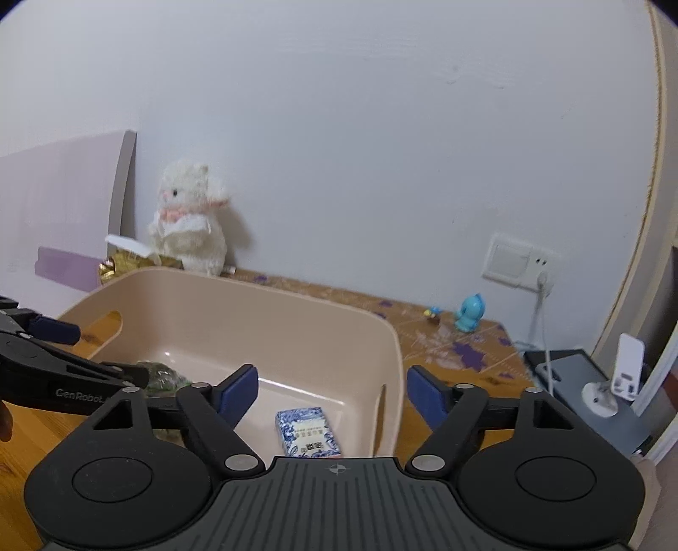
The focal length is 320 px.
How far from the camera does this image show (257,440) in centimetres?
28.5

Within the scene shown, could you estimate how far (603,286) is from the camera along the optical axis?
0.552 m

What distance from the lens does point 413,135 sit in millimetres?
501

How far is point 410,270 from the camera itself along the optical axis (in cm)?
60.8

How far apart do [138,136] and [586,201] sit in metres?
0.989

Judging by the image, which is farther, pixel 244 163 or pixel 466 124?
pixel 244 163

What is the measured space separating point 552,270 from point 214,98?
0.780m

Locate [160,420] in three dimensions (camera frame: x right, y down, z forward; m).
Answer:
(-0.052, 0.037, 0.078)

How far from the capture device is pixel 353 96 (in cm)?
48.4

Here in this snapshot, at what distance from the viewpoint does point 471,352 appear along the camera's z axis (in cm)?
49.8

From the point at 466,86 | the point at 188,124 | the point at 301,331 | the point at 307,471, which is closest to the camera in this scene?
the point at 307,471

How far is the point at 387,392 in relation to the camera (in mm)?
246

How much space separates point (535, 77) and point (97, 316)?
781 mm

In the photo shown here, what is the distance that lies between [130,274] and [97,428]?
0.300m

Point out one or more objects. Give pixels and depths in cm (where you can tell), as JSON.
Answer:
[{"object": "tissue pack", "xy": [308, 432], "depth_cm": 27.8}, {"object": "white phone stand", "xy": [615, 382]}]

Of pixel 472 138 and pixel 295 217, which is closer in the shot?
pixel 472 138

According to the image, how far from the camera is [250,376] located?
0.391ft

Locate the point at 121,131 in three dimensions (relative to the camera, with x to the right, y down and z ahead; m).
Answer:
(-0.479, -0.366, 0.507)
